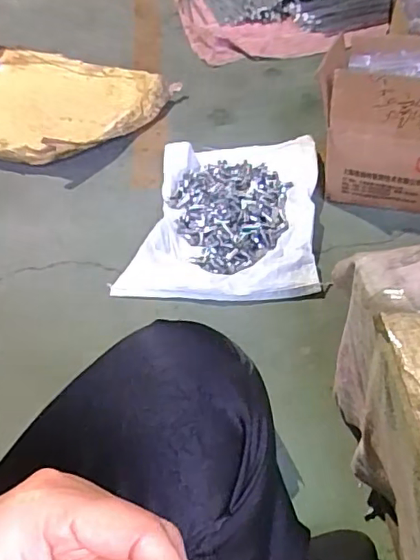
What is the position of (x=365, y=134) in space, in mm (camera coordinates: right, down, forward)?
(308, -285, 1053)

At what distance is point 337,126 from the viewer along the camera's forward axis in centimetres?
107.2

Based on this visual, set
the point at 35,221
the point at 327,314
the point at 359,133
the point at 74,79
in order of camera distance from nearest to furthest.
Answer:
the point at 327,314 → the point at 359,133 → the point at 35,221 → the point at 74,79

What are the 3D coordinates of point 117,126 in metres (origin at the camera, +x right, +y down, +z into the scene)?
(-0.247, -0.414, 1.543)

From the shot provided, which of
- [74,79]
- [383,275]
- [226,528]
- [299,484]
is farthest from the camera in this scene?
[74,79]

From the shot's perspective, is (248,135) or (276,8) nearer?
(248,135)

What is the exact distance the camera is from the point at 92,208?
1269 mm

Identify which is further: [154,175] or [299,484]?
[154,175]

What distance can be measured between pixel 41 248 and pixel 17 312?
174 millimetres

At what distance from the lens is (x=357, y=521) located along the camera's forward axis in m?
0.646

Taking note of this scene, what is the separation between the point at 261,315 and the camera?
96.6 cm

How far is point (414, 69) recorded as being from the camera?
3.617 feet

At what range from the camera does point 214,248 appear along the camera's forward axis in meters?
1.081

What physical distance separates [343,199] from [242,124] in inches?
18.54

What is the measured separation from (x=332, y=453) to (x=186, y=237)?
57.8 centimetres

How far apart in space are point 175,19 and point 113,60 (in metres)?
0.286

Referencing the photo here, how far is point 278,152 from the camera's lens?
1369mm

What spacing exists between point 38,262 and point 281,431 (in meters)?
0.636

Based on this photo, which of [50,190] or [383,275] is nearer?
[383,275]

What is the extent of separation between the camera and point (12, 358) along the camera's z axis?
3.139 feet

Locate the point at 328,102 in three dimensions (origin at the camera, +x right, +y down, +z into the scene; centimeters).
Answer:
(23.5, -34.3, 105.7)

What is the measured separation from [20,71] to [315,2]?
1.084 m

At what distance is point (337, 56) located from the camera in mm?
1031
